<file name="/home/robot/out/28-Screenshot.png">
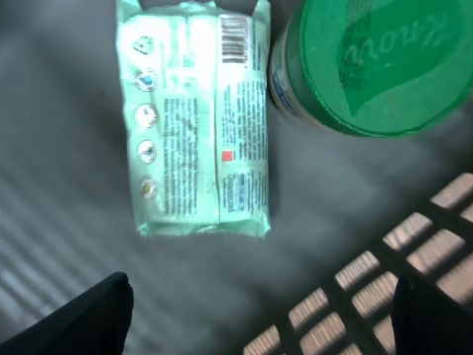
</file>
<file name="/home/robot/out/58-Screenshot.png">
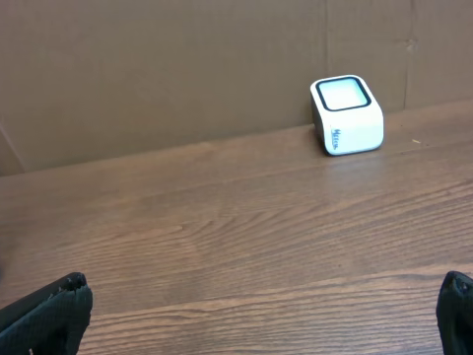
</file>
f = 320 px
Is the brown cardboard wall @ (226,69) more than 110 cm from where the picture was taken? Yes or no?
no
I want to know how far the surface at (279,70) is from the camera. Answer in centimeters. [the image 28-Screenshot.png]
14.1 cm
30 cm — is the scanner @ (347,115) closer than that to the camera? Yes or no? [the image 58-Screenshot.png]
no
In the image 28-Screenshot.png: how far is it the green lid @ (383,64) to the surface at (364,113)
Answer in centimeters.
1.7 cm
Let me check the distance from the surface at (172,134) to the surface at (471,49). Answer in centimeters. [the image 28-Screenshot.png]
12.9 cm
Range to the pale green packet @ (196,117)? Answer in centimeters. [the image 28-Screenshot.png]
16.4 cm
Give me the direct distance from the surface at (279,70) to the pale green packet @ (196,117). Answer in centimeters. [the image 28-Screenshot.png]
4.9 cm
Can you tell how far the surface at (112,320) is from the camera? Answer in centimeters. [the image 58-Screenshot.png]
30.0 cm
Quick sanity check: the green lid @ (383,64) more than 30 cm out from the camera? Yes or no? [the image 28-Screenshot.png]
no
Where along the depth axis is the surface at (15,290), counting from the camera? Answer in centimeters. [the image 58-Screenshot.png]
36.0 cm
